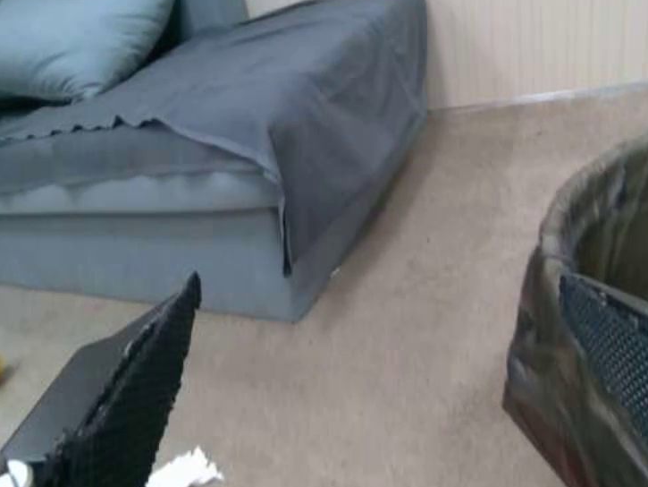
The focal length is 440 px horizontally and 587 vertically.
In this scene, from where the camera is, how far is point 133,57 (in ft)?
4.079

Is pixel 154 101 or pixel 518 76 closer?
pixel 154 101

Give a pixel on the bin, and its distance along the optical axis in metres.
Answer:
[645,226], 0.346 metres

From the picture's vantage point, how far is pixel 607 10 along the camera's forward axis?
3.442 feet

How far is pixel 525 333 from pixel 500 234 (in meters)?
0.535

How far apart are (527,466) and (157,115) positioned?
2.052 ft

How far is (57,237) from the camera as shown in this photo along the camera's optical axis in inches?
40.58

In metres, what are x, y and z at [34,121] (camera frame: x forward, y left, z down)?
(1.052, 0.670, -0.211)

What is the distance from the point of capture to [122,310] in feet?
3.264

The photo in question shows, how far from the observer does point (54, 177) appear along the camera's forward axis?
889 millimetres

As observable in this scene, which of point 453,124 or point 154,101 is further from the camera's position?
point 453,124

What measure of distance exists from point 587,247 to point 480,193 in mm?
616

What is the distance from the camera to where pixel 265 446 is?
58.0 cm

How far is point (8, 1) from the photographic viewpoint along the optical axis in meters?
1.410

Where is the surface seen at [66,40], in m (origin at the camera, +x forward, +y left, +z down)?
(1.159, 0.653, -0.385)

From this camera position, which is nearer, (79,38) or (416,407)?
(416,407)

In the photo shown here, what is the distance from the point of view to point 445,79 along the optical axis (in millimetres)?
1291

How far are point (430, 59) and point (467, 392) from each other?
3.004 feet
